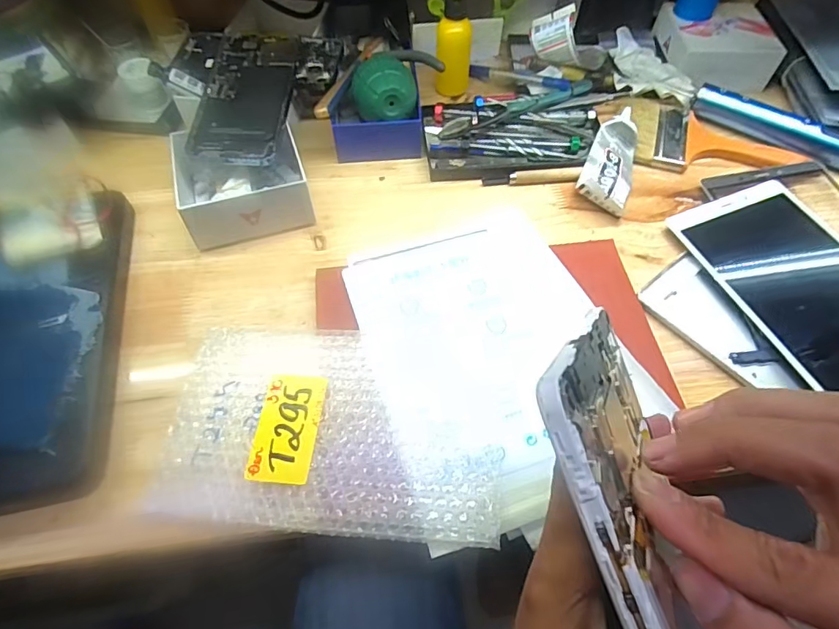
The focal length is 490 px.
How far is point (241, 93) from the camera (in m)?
0.438
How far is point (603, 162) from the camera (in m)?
0.441
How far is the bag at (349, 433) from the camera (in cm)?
31.6
